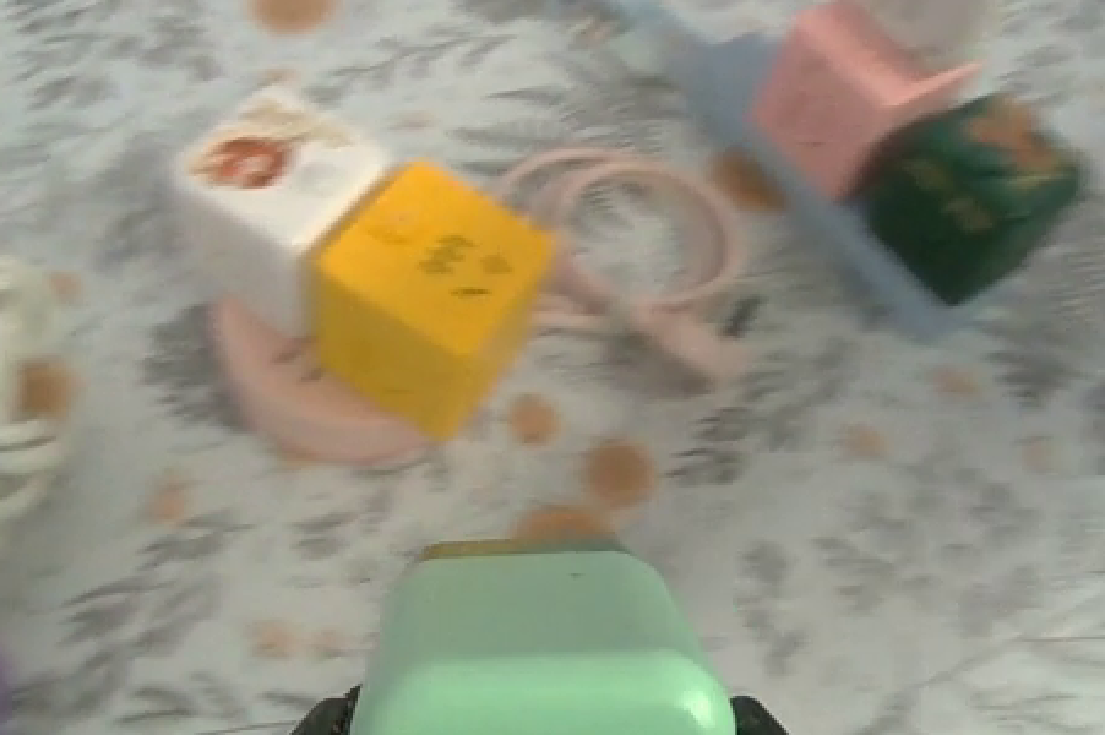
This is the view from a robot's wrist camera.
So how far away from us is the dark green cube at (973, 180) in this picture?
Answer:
Somewhere near 401 mm.
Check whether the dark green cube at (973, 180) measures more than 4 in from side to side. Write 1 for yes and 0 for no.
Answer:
0
